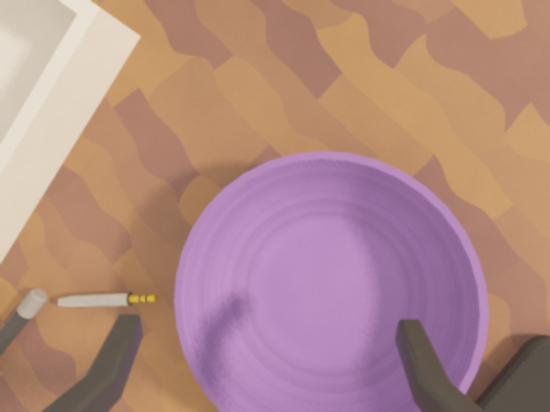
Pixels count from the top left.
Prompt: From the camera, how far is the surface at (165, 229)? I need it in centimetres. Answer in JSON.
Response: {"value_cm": 22.0}

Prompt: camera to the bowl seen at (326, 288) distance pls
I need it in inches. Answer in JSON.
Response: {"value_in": 7.9}

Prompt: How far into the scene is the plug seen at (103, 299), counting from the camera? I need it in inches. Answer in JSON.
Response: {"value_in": 8.6}

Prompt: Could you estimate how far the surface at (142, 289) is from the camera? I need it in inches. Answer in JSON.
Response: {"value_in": 8.8}

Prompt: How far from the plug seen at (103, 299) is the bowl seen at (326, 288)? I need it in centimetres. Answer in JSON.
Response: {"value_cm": 10.8}

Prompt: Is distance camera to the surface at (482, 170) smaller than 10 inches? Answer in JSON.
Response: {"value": true}

